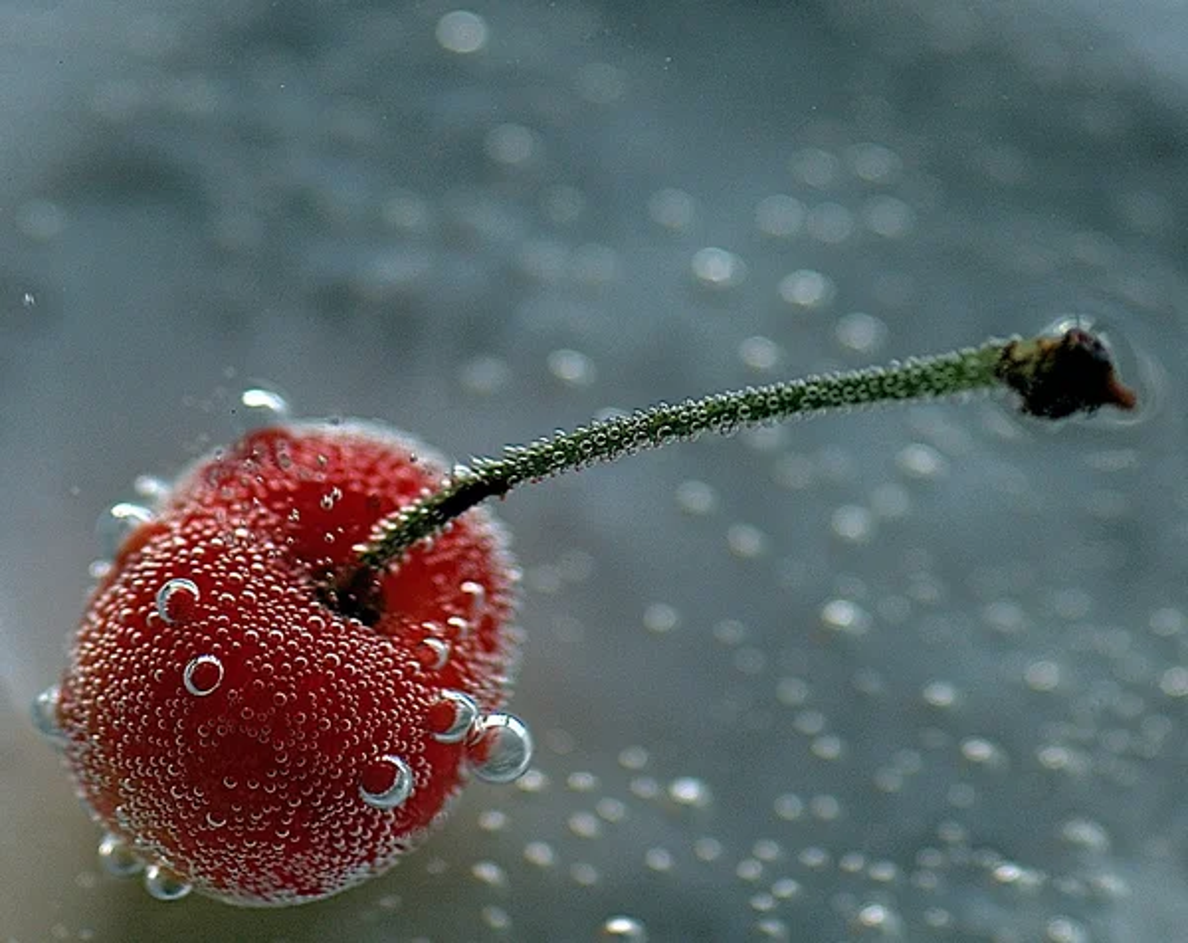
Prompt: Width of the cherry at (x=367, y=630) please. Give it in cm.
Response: 2.0 centimetres

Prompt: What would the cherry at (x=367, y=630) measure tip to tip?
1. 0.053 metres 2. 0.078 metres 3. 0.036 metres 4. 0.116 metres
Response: 1

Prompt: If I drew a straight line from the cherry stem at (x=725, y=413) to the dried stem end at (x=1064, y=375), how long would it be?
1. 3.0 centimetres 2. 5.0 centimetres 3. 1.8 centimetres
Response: 3

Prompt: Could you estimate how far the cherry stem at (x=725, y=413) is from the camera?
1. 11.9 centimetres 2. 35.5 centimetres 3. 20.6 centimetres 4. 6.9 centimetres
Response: 1

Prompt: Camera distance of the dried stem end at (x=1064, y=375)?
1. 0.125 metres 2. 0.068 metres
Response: 1

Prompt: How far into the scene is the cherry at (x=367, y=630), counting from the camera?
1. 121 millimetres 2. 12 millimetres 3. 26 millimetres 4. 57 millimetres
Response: 1

